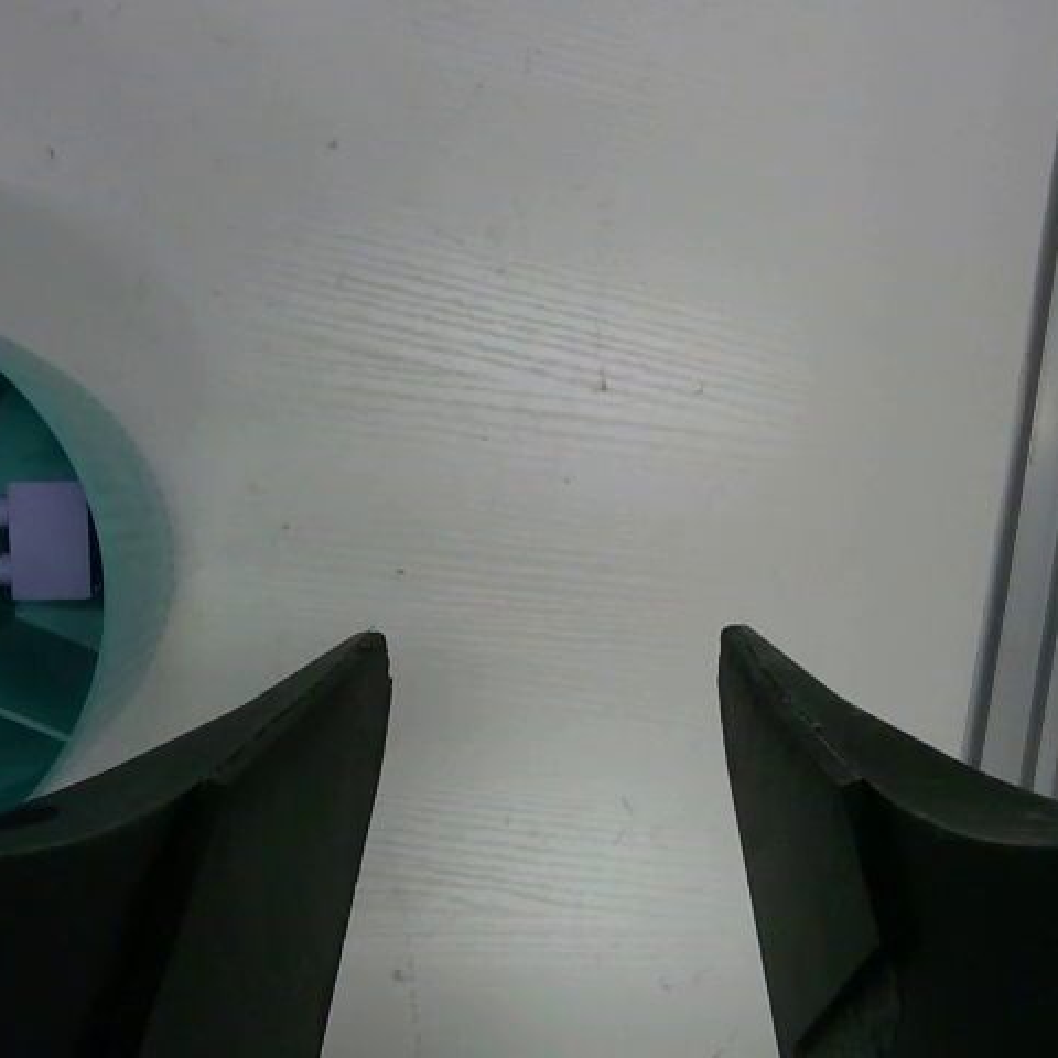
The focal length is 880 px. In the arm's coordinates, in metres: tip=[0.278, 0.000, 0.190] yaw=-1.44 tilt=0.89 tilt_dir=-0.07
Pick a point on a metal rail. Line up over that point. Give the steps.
Metal rail: pixel (1043, 441)
Spot straight below the gripper: (461, 588)
Offset right in the picture ≈ 0.250 m
Offset up in the picture ≈ 0.056 m
Picture right, in the arm's axes = (cos(yaw), sin(yaw)) = (cos(-1.44), sin(-1.44)) = (0.130, -0.991)
Picture up, in the arm's axes = (-sin(yaw), cos(yaw)) = (0.991, 0.130)
Move = offset right × picture right + offset up × picture up = 0.250 × (0.130, -0.991) + 0.056 × (0.991, 0.130) = (0.088, -0.240) m
New position = tip + move = (0.278, 0.000) + (0.088, -0.240) = (0.366, -0.240) m
Length of the move = √(0.088² + (-0.240)²) = 0.256 m
Lined up already (within 0.02 m)? 0.256 ≥ 0.02, so no
